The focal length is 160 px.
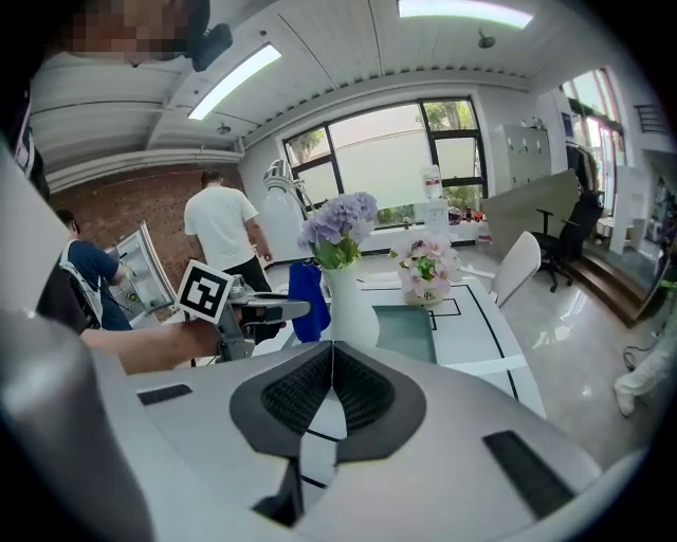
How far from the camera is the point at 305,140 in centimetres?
257.9

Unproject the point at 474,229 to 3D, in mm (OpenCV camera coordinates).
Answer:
(2181, -590, 2050)

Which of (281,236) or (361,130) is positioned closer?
(361,130)

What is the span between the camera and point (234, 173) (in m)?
2.796

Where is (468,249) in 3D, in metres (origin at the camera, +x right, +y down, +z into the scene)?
(2.076, -0.270, 2.116)

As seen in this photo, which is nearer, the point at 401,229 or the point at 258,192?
the point at 401,229

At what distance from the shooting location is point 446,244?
0.318 m

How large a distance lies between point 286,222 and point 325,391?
3404 mm

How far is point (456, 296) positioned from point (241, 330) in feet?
1.694

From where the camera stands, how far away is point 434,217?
1986mm

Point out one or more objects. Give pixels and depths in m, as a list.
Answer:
- tall white vase (349, 308): 0.285 m

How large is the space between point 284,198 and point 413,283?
1.068ft

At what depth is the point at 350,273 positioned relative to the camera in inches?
10.30

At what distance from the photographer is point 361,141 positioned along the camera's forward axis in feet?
7.740

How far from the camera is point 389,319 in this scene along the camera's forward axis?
0.391 m

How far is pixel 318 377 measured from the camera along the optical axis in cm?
8.6

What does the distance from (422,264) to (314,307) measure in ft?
0.811

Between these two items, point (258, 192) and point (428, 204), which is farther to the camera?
point (258, 192)
